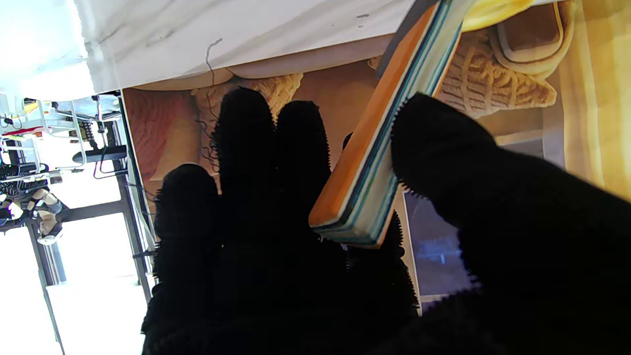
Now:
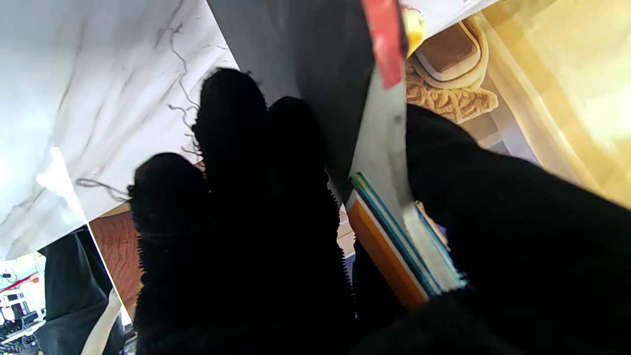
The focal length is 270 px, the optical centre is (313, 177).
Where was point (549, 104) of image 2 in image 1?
[601, 119]
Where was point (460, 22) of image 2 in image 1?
[555, 4]
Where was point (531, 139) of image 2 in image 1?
[569, 147]
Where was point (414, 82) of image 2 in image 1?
[483, 52]
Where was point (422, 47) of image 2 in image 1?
[507, 17]
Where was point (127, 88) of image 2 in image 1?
out of view
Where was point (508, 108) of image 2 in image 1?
[562, 110]
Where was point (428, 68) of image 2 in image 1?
[503, 42]
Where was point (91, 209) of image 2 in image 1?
[138, 75]
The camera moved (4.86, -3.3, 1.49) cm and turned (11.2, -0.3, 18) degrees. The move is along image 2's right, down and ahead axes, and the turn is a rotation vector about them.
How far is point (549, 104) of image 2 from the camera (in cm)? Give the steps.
Match in image 1: (601, 119)
Lens distortion: too large to triangulate
Estimated depth ≈ 47.3 cm
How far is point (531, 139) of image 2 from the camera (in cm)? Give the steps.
Match in image 1: (569, 147)
Lens distortion: small
Corrected for the turn = (569, 147) rotated by (-11.2, 0.3, -18) degrees = (551, 123)
Shift in x = 551 - 531 = 20 px
Pixels from centre = 551 - 313 = 238 px
Depth = (focal length * move right - pixels from centre * move ahead) / shift = (270 * 4.86 - 238 * 1.49) / 20 = (1312.2 - 354.62) / 20 = 957.58 / 20 = 47.9 cm
